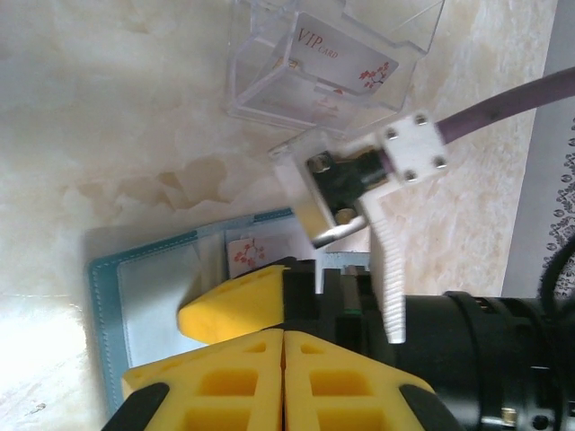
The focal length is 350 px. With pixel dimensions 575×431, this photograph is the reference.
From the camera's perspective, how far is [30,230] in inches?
5.71

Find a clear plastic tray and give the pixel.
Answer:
(332, 63)

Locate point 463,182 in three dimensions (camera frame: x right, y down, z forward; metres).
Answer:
(0.217, -0.043, 0.419)

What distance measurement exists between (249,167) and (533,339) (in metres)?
0.158

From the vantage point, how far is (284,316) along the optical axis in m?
0.179

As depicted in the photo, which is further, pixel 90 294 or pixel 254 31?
pixel 254 31

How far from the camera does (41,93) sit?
0.457 ft

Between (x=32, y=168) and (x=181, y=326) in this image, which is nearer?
(x=32, y=168)

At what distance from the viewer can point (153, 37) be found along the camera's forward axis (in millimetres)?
163

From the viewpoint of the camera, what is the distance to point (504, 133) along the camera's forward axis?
481 millimetres

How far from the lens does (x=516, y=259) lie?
61.5 cm

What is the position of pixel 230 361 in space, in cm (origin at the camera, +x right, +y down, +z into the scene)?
(-1.0, 2.9, 7.2)

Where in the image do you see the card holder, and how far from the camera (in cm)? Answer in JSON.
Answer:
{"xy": [144, 296], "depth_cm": 18.1}

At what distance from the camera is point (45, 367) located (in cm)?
15.8

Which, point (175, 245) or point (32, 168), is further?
point (175, 245)

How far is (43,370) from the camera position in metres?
0.158

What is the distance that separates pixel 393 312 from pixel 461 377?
0.105 feet

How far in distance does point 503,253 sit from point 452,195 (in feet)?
0.833

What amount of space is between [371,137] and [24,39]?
0.442ft
